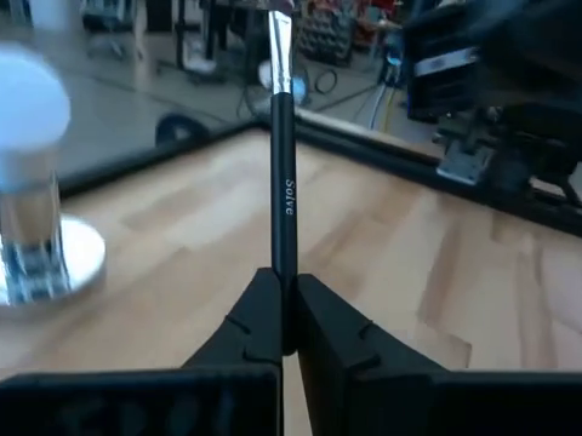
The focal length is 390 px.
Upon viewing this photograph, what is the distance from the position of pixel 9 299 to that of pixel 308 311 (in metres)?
0.23

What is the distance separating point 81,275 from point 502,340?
30.9 cm

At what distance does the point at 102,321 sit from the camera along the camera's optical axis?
245 millimetres

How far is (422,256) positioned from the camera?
1.279 feet

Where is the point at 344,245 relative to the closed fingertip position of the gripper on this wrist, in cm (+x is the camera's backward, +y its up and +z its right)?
(-27.2, -0.6, 5.0)

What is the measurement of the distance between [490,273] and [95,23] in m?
4.88

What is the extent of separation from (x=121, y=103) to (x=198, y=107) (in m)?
0.64

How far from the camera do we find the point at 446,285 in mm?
355

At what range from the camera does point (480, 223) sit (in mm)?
474

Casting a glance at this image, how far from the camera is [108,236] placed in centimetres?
32.3

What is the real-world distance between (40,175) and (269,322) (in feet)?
0.69

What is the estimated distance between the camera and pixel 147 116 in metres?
2.98

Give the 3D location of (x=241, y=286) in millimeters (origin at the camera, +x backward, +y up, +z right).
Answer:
(-303, -53, -39)

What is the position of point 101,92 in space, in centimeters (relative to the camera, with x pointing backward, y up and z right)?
(-332.8, 111.1, -167.8)

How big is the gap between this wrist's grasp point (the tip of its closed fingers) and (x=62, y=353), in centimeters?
18.3

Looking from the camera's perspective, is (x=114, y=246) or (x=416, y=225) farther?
(x=416, y=225)

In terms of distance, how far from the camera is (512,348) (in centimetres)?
30.2

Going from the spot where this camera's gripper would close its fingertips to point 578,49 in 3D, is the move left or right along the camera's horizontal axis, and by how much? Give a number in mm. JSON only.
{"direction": "right", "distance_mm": 117}

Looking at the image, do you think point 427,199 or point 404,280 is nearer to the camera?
point 404,280

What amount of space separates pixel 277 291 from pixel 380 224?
13.84 inches

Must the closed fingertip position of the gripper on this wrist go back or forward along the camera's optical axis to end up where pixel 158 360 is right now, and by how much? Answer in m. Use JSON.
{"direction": "forward", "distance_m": 0.120}

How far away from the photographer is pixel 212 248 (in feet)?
1.10

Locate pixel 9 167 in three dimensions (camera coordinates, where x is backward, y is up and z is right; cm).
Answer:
(-20.6, 2.8, -15.8)

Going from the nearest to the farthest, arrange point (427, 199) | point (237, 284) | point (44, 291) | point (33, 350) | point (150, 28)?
point (33, 350) < point (44, 291) < point (237, 284) < point (427, 199) < point (150, 28)

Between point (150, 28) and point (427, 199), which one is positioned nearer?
point (427, 199)

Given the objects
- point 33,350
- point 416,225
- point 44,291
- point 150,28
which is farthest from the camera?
point 150,28

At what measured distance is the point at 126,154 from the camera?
436mm
